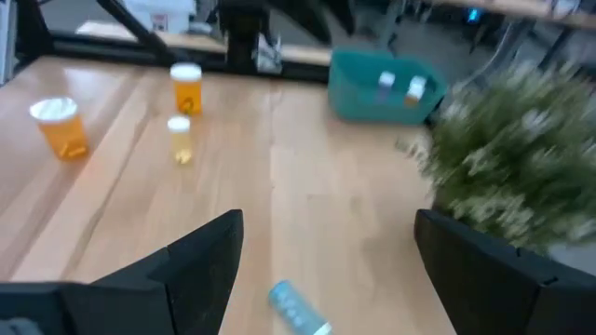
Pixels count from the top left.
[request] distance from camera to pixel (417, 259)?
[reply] It's roughly 35.3 cm from the lens.
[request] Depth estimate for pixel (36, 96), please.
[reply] Estimated at 46.4 cm.
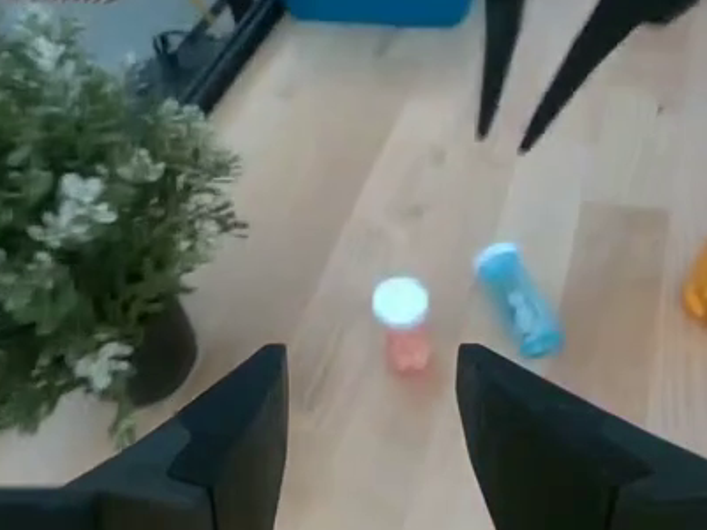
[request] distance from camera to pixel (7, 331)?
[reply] It's roughly 19.7 cm from the lens.
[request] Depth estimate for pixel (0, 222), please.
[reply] Estimated at 17.6 cm.
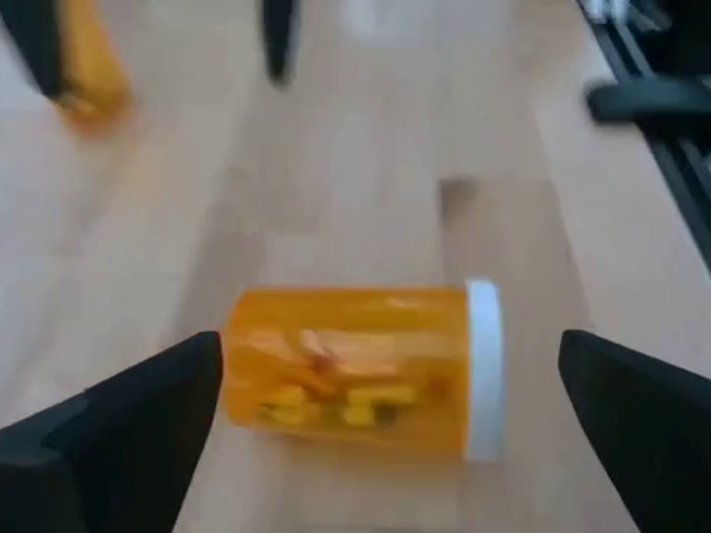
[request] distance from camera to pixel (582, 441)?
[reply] It's roughly 13.0 cm from the lens.
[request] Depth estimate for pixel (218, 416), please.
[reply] Estimated at 14.0 cm.
